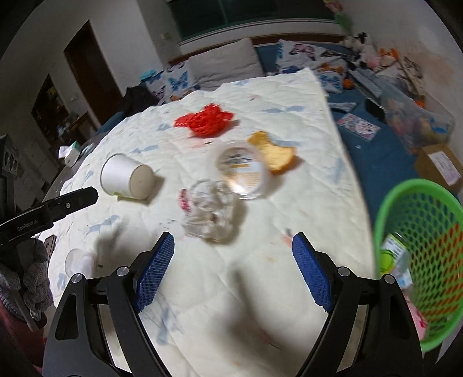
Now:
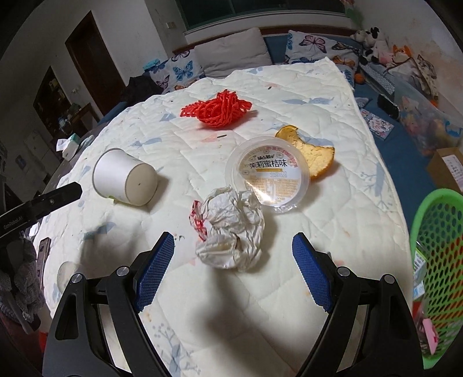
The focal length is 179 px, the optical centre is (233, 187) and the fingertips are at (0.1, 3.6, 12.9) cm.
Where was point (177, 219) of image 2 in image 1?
[171, 209]
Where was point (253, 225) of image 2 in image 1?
[224, 205]
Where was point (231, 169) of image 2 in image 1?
[211, 167]
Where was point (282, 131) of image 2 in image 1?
[255, 136]
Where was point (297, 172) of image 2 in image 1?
[259, 166]
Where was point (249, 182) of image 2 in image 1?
[226, 177]
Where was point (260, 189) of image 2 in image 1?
[234, 181]
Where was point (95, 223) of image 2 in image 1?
[100, 217]
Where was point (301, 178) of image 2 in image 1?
[262, 171]
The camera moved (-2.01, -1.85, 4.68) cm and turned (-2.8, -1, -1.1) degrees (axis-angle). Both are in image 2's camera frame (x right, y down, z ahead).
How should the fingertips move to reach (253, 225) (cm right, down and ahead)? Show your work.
Same point in image 1: (224, 205)
Lens distortion: small
Without the rotation = (224, 205) rotated by (2.8, 1, 1.1) degrees = (227, 196)
Parallax in y = 196 - 225 = -29 px
Pixels from centre = 196 - 187 = 9 px
Depth = (focal length * move down - pixels from centre * move ahead) / parallax = (179 * (-1.85) - 9 * 4.68) / (-29) = (-331.15 - 42.12) / (-29) = -373.27 / (-29) = 12.9 cm
Right of the camera = (x - centre x) * depth / focal length = (253 - 233) * 12.9 / 179 = 1.4 cm
Down from the camera = (y - centre y) * depth / focal length = (225 - 187) * 12.9 / 179 = 2.7 cm
From the fingertips = (right, down, depth) - fingertips = (1.4, 2.7, 12.9) - (0.1, 3.6, 12.9) = (1.3, -0.9, 0.0) cm
Between the fingers? yes
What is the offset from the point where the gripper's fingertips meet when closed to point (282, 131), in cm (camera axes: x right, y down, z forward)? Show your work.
Same point in image 1: (255, 136)
Lens distortion: too large to triangulate
Depth by eye: about 18.8 cm
Right of the camera: about 5.5 cm
Down from the camera: about -6.2 cm
From the fingertips = (right, down, depth) - fingertips = (5.5, -6.2, 18.8) - (0.1, 3.6, 12.9) = (5.4, -9.8, 5.9) cm
Between the fingers? no
